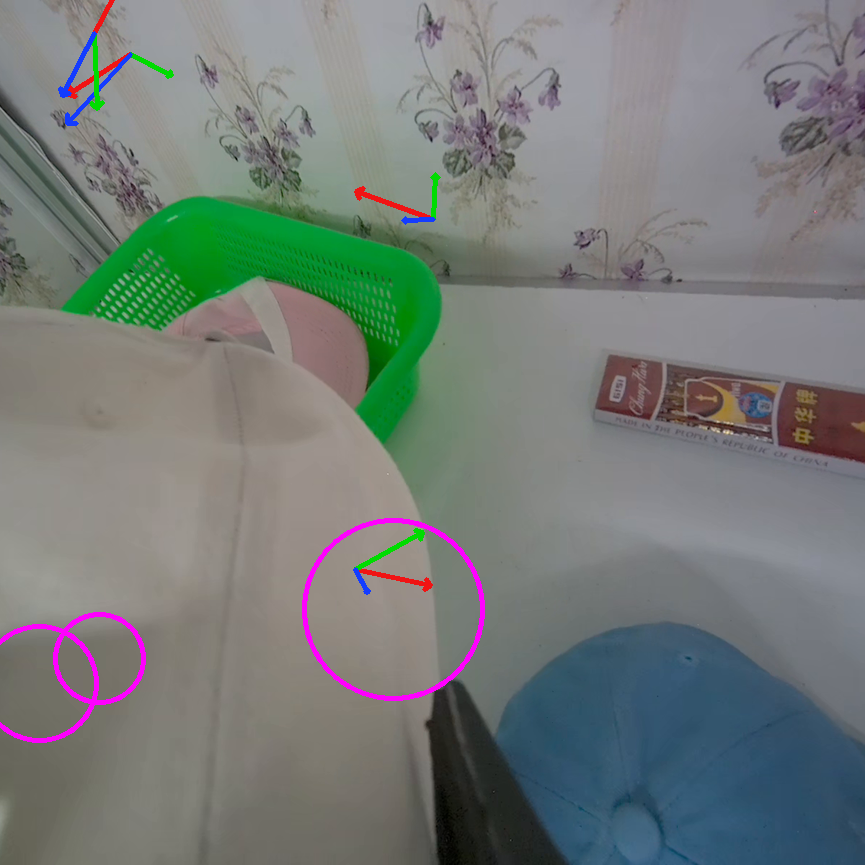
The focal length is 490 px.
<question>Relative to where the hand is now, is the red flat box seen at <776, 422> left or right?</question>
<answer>Right</answer>
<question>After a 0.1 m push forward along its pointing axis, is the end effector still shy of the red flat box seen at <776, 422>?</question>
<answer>Yes</answer>
